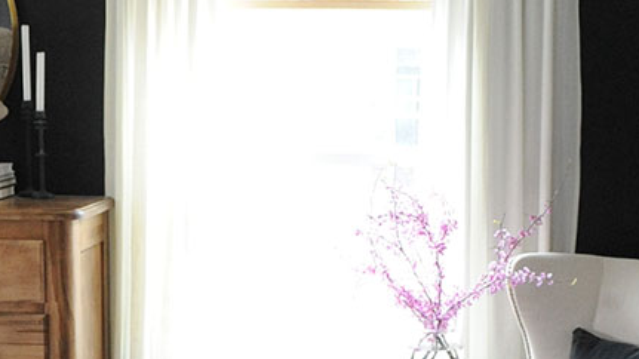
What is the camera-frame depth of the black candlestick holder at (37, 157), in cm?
427.0
